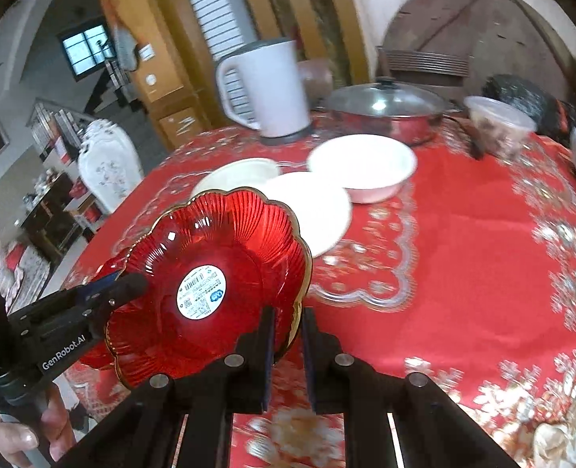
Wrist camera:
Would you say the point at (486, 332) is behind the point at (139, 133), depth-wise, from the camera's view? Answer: no
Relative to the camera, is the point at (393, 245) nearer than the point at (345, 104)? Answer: yes
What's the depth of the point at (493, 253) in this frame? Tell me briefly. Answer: Roughly 0.223 m from the viewpoint.
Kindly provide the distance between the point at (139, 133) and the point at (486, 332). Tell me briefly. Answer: Roughly 3.830 m.
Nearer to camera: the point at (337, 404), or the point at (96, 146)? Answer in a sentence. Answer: The point at (337, 404) is closer.
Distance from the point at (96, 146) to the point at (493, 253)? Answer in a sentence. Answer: It's about 1.368 m.
